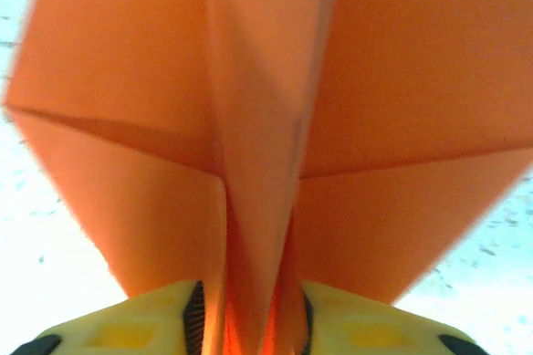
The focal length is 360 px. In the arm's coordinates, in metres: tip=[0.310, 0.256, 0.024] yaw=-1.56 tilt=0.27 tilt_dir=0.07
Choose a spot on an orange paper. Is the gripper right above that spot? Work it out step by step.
Orange paper: at (211, 96)
Going straight down, the gripper lands at: (247, 298)
Offset right in the picture ~ -0.008 m
Offset up in the picture ~ 0.051 m
Picture right, in the arm's axes = (cos(yaw), sin(yaw)) = (cos(-1.56), sin(-1.56)) = (0.011, -1.000)
Picture up, in the arm's axes = (-sin(yaw), cos(yaw)) = (1.000, 0.011)
Move = offset right * picture right + offset up * picture up = -0.008 * (0.011, -1.000) + 0.051 * (1.000, 0.011) = (0.051, 0.009) m
Goal = tip + move = (0.310, 0.256) + (0.051, 0.009) = (0.361, 0.265) m
Distance to move = sqrt(0.051**2 + 0.009**2) = 0.052 m
Lined up (within 0.02 m)? 0.052 >= 0.02, so no
